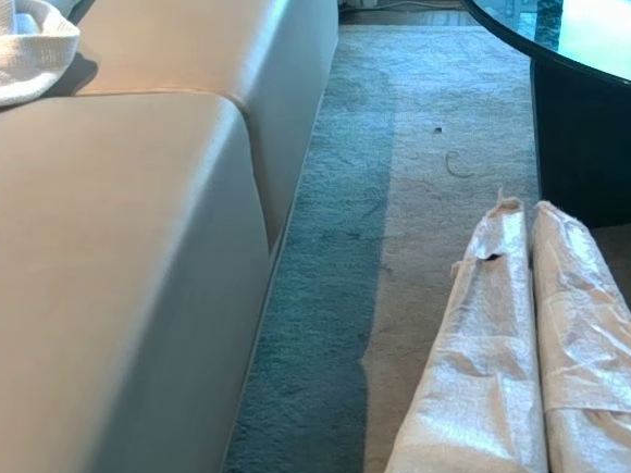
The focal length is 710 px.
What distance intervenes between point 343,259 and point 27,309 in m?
0.73

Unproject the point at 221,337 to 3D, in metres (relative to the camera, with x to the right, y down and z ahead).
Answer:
(-0.087, 0.099, 0.709)

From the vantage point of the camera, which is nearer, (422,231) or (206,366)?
(206,366)

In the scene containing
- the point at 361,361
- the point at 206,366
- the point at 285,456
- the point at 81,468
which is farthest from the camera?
the point at 361,361

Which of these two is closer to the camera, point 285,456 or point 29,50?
point 29,50

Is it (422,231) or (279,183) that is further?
(422,231)

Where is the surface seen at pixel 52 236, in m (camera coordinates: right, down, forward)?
(-0.200, 0.001, 0.605)

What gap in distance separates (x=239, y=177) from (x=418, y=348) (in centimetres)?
41.0

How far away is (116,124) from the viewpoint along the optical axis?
765 mm

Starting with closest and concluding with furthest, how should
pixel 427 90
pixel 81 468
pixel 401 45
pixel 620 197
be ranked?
pixel 81 468
pixel 620 197
pixel 427 90
pixel 401 45

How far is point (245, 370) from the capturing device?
817 millimetres

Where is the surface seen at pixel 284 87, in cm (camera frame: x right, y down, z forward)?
(-3.9, -20.2, 100.6)

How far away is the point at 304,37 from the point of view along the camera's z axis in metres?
1.16

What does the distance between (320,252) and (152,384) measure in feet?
2.36

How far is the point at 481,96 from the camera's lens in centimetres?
164.6

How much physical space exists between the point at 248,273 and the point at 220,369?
0.469 feet

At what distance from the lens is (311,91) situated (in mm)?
1219

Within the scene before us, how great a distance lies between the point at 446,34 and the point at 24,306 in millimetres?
1631

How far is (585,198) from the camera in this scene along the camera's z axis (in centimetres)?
116.5

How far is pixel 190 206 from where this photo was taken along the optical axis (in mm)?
653

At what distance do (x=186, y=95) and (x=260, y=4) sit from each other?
26.2 centimetres

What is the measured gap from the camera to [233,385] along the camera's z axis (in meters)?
0.76

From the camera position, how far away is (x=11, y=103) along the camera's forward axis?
811 mm
